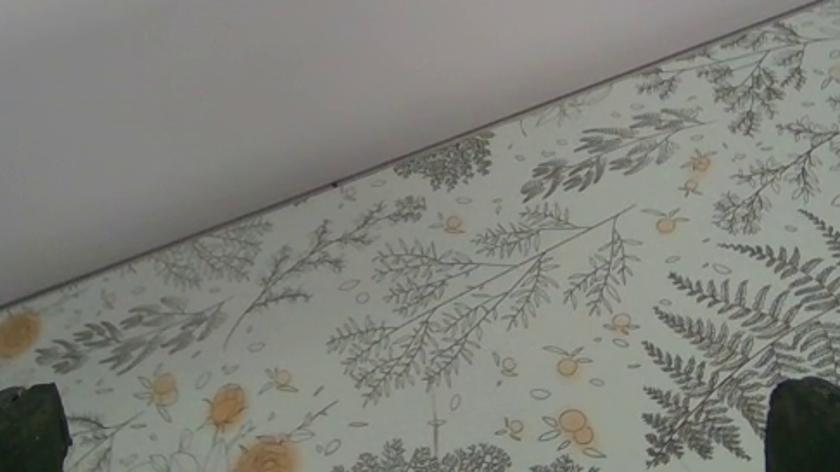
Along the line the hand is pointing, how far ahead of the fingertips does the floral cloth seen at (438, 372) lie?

approx. 203 millimeters

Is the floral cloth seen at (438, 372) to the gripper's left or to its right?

right

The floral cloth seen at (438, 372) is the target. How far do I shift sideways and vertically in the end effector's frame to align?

15 millimeters to the right; 169 millimeters down

